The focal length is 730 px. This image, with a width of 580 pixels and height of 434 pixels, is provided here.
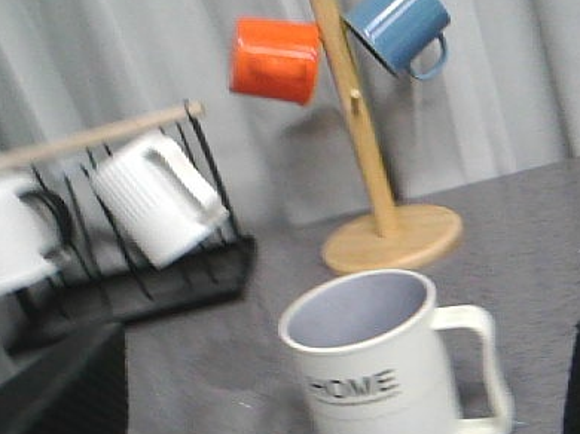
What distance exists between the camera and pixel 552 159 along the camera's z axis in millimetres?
774

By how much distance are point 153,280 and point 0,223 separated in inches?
5.97

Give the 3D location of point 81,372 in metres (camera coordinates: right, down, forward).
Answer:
(-0.027, 0.020, 0.099)

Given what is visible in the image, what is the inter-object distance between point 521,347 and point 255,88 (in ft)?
1.043

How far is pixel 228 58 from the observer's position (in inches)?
29.72

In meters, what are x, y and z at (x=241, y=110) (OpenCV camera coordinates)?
(-0.052, -0.115, 0.792)

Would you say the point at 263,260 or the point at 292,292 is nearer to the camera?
the point at 292,292

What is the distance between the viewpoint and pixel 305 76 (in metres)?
0.631

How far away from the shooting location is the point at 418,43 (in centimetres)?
62.5

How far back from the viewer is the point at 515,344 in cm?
48.3

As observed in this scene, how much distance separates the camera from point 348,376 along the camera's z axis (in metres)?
0.358

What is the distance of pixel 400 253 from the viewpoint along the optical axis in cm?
65.1

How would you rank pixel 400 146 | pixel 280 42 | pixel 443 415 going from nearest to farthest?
pixel 443 415, pixel 280 42, pixel 400 146

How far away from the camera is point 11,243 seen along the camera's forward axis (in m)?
0.682

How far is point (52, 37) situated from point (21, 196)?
0.195 meters

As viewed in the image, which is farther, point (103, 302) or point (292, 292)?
point (103, 302)

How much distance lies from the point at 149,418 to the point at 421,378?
24.9 centimetres

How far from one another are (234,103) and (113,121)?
0.134 m

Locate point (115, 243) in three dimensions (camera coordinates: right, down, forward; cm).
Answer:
(-19.2, 2.8, 82.7)

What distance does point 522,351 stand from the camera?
0.472 metres

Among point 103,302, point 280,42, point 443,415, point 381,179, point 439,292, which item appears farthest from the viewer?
point 103,302

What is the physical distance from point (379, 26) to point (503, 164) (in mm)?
252
